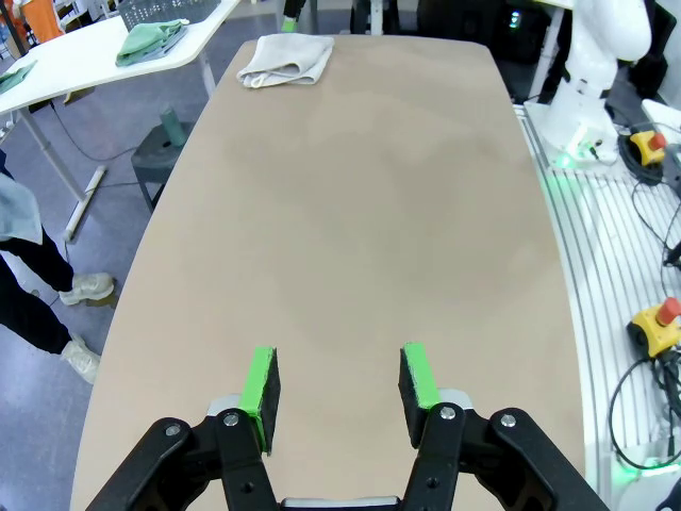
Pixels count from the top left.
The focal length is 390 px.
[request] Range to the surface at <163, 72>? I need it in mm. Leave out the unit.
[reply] 2504
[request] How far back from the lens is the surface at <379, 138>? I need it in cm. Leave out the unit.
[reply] 60.7
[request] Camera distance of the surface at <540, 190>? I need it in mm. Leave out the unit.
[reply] 537
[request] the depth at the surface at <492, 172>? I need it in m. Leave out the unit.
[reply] 0.558
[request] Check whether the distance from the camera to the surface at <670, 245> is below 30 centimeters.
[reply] no
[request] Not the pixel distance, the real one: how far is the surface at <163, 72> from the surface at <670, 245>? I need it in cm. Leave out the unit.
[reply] 314.6
